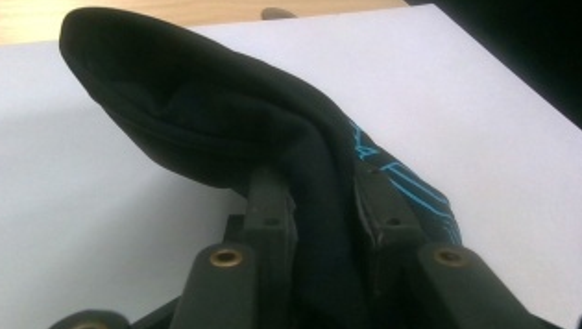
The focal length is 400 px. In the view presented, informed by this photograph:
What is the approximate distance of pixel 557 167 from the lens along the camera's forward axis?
1.281 ft

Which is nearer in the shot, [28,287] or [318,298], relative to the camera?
[318,298]

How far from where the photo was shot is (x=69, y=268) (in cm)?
16.3

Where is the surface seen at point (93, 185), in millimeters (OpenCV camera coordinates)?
(-96, 10, 190)

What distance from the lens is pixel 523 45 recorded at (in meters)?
0.780

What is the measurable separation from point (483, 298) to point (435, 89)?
360mm

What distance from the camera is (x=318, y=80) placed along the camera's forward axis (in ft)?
1.057

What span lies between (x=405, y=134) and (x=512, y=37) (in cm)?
62.7

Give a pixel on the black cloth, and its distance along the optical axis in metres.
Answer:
(218, 106), 0.122 metres

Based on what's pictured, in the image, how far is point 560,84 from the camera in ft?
2.369

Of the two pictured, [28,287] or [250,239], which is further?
[28,287]

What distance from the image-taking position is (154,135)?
0.423ft

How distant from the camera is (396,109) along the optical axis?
0.341 metres

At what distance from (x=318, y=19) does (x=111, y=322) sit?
36.8cm

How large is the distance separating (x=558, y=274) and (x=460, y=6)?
771mm

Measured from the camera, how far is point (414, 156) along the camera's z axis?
0.311 m

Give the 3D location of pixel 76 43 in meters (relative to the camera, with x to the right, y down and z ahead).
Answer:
(-0.068, -0.038, 0.125)

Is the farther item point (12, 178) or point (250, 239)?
point (12, 178)
